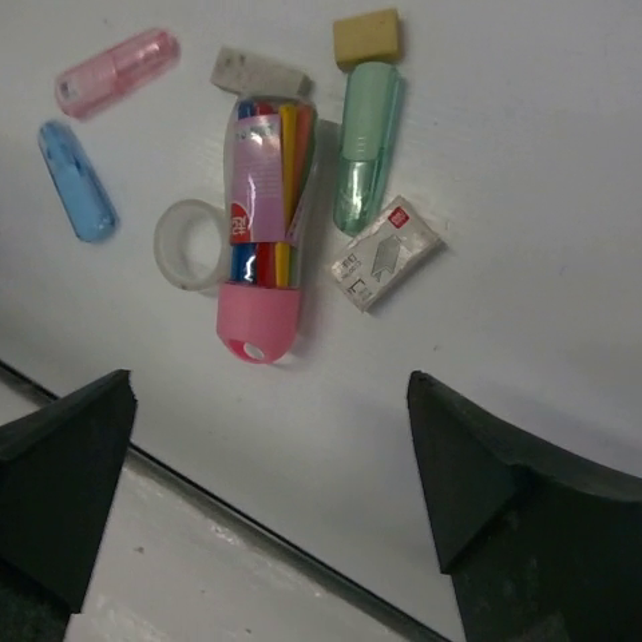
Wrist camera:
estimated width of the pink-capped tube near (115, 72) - 2.8 cm
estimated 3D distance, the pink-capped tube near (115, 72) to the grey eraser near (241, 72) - 8.2 cm
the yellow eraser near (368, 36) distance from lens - 26.1 cm
